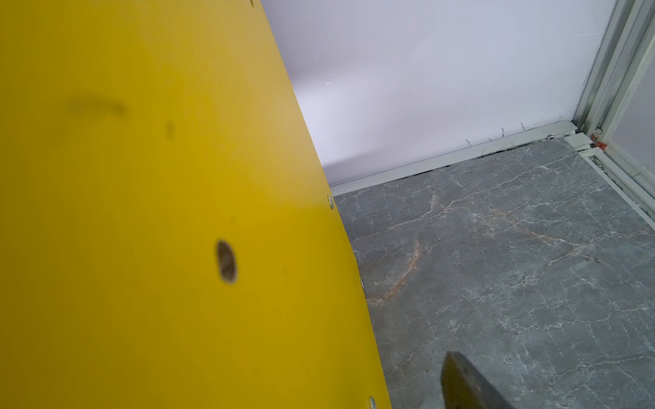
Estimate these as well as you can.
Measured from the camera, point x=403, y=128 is 15.7 in away.
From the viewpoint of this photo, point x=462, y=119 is 15.7 in away.
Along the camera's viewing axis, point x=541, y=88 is 14.8 in out.
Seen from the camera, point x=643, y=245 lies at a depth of 10.8 in.
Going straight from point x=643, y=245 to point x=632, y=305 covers 2.5 in.
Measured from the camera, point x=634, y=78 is 13.2 in away.
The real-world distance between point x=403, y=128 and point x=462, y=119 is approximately 3.2 in.
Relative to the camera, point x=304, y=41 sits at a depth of 12.2 in.
